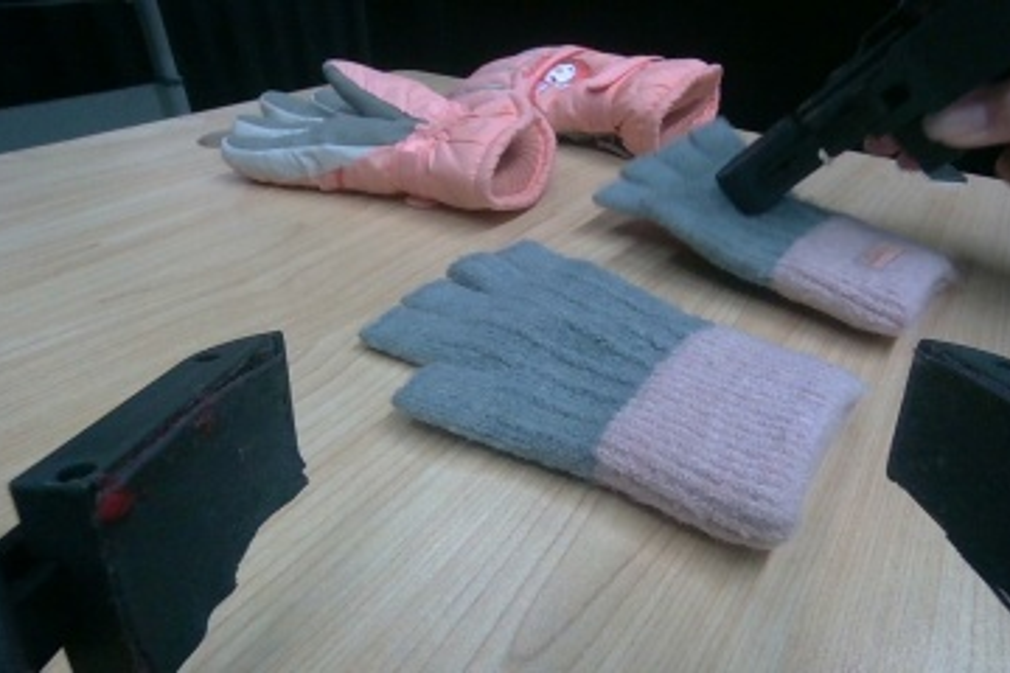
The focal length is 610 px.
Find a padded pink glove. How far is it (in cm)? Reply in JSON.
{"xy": [641, 99], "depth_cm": 37.3}
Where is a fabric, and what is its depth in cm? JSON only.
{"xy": [573, 374], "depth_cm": 19.5}
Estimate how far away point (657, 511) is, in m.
0.165
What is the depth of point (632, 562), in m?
0.151
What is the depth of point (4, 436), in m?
0.183
